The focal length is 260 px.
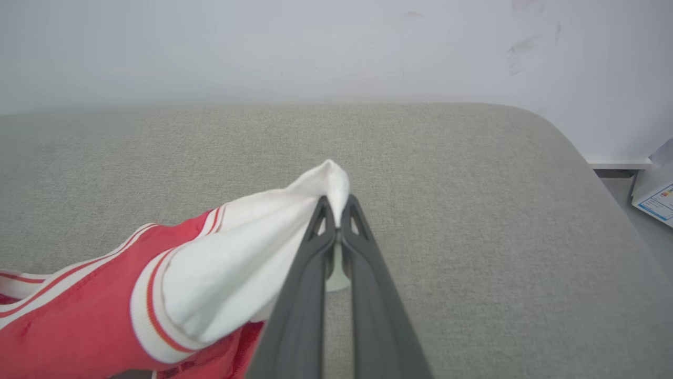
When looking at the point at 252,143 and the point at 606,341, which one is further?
the point at 252,143

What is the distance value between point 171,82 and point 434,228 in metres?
0.565

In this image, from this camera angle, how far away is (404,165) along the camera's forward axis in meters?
0.283

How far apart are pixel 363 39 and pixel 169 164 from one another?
365mm

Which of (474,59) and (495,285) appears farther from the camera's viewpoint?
(474,59)

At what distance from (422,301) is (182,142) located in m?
0.317

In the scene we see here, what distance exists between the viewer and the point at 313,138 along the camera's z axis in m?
0.315

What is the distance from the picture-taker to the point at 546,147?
0.314 meters

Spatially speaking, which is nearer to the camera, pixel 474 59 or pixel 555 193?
pixel 555 193

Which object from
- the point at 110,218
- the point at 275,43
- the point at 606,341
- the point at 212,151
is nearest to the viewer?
the point at 606,341

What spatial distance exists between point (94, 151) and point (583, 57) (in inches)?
31.34

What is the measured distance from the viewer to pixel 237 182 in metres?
0.269

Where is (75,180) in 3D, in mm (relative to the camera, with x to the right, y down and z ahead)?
(-295, -7, 278)

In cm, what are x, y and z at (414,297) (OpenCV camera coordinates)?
(6.2, 8.6, 19.9)

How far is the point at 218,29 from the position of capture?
0.433 meters

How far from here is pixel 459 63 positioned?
18.48 inches

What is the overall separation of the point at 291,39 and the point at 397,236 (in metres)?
0.394

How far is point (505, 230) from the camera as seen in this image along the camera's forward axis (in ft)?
0.770

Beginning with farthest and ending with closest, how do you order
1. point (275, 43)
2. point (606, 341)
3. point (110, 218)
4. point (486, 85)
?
point (486, 85)
point (275, 43)
point (110, 218)
point (606, 341)

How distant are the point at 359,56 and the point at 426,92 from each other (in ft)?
0.515

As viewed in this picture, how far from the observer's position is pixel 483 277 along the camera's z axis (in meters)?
0.209

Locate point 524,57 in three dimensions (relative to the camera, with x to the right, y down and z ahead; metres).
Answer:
(0.346, -0.236, 0.454)

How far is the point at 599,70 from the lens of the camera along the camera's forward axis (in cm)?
46.4
